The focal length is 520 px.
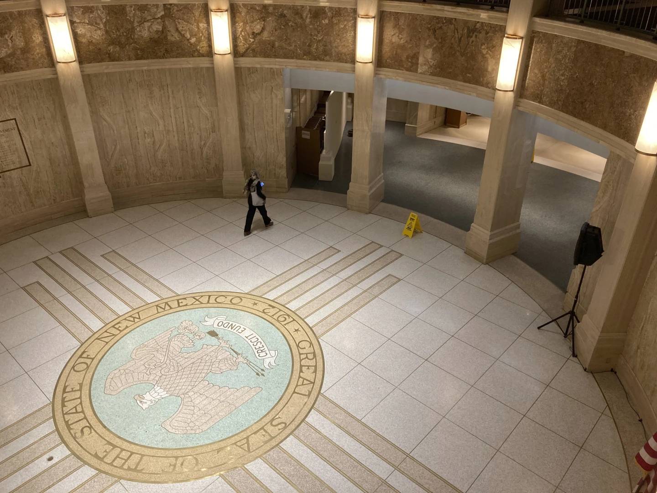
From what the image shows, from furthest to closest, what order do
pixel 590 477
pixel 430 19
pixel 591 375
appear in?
pixel 430 19 > pixel 591 375 > pixel 590 477

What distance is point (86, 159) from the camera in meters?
9.88

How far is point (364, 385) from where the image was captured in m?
6.56

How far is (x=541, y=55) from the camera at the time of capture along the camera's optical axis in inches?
289

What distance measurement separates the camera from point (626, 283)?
6.32 meters

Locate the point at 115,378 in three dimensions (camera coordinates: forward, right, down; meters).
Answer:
(6.63, -2.72, 1.68)

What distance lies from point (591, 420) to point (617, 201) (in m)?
2.77

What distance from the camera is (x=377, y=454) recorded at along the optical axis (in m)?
5.67

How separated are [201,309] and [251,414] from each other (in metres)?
2.21

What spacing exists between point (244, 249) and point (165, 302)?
6.18ft

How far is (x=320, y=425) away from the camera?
237 inches

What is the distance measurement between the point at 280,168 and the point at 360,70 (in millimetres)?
2786

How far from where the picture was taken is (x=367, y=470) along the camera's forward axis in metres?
5.50

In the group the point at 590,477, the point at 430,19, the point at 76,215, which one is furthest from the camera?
the point at 76,215

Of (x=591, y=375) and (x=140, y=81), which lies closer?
(x=591, y=375)

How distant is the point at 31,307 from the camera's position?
7832 mm

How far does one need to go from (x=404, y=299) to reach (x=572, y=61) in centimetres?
406

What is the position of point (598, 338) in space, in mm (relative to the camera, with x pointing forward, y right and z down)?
(6641, 3465, 1184)

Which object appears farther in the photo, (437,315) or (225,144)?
(225,144)

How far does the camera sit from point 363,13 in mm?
8984

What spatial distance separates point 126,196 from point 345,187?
4782 millimetres

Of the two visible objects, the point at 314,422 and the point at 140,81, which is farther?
the point at 140,81

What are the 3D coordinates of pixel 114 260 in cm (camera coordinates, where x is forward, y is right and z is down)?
(897, -370, 25)
